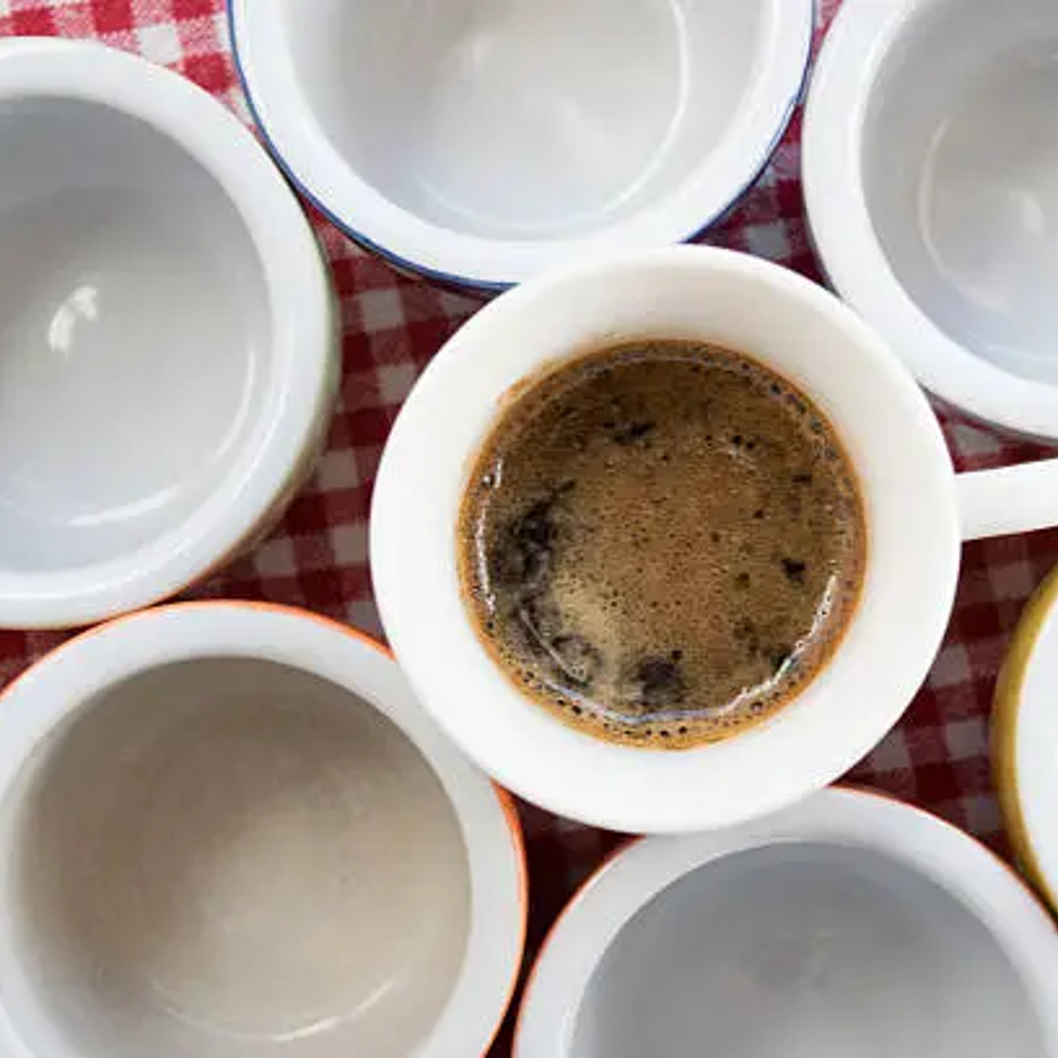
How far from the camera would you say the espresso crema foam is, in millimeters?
313
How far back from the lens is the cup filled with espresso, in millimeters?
312
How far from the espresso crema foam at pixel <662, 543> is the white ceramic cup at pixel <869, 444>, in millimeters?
29
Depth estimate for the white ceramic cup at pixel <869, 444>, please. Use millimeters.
299
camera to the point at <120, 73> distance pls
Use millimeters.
317
